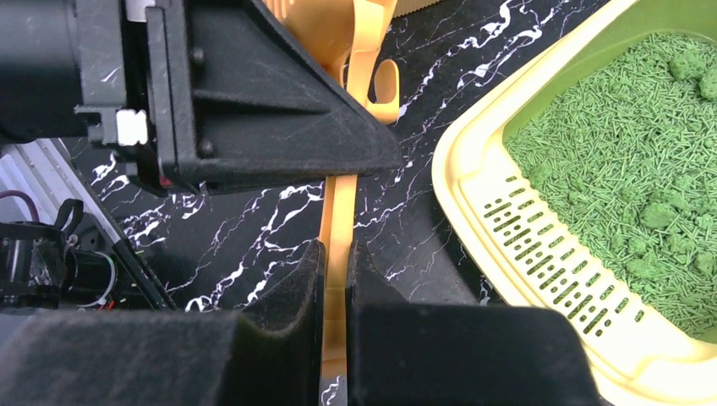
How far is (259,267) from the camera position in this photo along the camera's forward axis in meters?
0.417

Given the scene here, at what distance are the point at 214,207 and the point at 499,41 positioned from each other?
401mm

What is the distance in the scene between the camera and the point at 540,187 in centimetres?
36.2

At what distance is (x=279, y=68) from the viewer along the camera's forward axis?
0.416 feet

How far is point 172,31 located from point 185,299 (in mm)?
388

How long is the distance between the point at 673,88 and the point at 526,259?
25.3 centimetres

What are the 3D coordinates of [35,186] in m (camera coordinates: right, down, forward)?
(-0.471, -0.029, 0.527)

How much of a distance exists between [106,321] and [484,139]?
299mm

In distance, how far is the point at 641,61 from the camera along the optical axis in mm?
375

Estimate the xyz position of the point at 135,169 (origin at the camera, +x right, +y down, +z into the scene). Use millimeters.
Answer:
(-67, -11, 109)

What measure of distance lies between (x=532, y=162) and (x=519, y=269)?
0.477 feet

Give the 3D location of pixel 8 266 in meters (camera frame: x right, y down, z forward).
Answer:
(-0.311, 0.053, 0.323)

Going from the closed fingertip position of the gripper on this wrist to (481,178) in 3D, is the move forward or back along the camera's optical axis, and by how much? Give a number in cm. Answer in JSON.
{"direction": "forward", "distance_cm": 14.9}

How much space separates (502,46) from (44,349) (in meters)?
0.492

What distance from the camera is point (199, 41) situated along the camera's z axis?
0.117 m

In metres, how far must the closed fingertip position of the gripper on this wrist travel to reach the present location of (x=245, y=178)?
0.050

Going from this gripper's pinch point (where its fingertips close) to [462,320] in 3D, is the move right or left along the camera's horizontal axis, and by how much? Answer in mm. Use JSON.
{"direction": "right", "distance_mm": 17}

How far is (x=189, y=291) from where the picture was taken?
427 millimetres

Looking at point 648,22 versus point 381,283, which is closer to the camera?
point 381,283

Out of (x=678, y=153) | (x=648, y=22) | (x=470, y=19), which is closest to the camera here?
(x=678, y=153)

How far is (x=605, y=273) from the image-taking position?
27.0cm

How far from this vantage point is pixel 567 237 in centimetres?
28.4

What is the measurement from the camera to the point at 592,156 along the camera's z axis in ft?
1.175

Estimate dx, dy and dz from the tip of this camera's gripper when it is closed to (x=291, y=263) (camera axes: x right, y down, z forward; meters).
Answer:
(-0.068, 0.046, 0.262)

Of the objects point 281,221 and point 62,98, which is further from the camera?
point 281,221

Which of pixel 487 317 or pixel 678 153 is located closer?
pixel 487 317

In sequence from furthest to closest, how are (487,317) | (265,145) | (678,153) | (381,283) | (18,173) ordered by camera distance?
(18,173)
(678,153)
(265,145)
(381,283)
(487,317)
